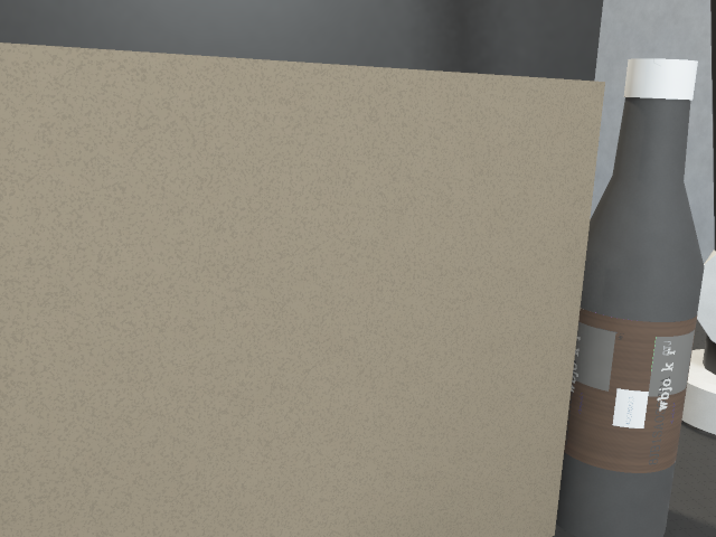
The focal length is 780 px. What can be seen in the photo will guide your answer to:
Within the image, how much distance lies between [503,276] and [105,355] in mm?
167

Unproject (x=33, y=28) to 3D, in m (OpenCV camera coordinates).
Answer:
(-0.388, -0.286, 0.929)

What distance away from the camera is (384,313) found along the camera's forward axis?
0.966 ft

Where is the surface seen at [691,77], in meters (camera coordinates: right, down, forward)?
(0.149, -0.085, 0.348)

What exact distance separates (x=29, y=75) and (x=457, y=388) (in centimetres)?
20.2

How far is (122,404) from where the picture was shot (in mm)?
242

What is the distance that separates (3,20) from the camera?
3.018ft

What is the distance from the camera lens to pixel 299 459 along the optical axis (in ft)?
0.94

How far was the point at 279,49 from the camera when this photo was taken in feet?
3.29

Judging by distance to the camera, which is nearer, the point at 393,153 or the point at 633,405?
the point at 393,153

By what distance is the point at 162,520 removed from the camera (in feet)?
0.85

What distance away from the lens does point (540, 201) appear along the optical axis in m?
0.33

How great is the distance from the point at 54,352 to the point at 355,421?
0.386 ft

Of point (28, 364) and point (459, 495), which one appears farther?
point (459, 495)

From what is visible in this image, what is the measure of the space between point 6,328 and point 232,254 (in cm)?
7.1

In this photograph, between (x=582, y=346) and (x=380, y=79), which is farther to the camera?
(x=582, y=346)

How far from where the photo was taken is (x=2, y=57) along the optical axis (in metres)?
0.20

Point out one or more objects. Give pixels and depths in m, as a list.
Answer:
- bottle [634,319]: 0.355 m
